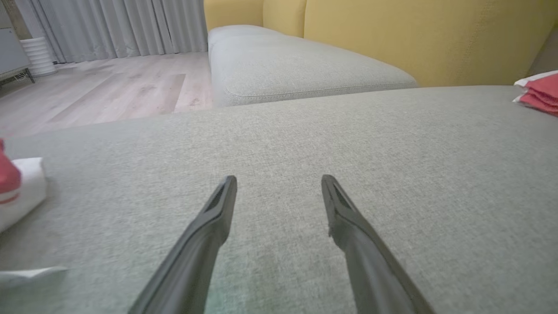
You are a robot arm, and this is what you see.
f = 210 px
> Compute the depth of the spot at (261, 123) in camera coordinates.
23.7 cm
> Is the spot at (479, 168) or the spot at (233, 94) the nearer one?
the spot at (479, 168)
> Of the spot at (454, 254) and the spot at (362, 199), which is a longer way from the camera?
the spot at (362, 199)
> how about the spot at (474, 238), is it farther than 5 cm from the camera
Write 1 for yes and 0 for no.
1
